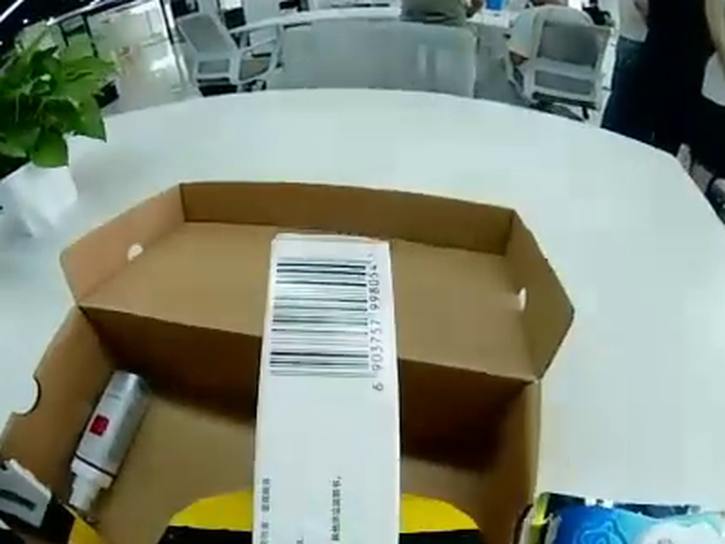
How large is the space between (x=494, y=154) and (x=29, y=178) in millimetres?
722

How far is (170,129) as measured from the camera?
2.295 feet

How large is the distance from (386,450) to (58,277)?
0.492 m

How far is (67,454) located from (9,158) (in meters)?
0.471

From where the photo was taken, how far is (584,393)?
0.260 m

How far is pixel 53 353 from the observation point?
0.618ft

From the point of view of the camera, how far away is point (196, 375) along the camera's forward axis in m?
0.244

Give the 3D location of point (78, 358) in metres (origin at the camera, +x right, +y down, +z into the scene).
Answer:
(-0.201, 0.057, 0.212)

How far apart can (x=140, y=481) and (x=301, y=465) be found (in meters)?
0.227

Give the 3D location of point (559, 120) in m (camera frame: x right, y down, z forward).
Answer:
(0.425, -0.329, 0.688)

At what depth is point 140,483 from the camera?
8.07 inches

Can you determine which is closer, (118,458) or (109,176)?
(118,458)

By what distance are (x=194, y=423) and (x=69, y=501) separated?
0.398ft

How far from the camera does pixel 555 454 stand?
8.93 inches

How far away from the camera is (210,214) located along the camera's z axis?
334 millimetres

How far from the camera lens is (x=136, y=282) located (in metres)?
0.245

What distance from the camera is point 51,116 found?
0.391 meters

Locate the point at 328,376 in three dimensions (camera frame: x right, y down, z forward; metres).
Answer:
(-0.007, 0.022, 0.079)

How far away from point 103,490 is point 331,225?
283mm

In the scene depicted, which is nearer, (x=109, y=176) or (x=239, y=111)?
(x=109, y=176)

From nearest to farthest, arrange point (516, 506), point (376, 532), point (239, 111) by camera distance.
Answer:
point (376, 532)
point (516, 506)
point (239, 111)

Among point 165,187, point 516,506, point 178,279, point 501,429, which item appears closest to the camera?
point 516,506

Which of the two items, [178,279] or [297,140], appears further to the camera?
[297,140]
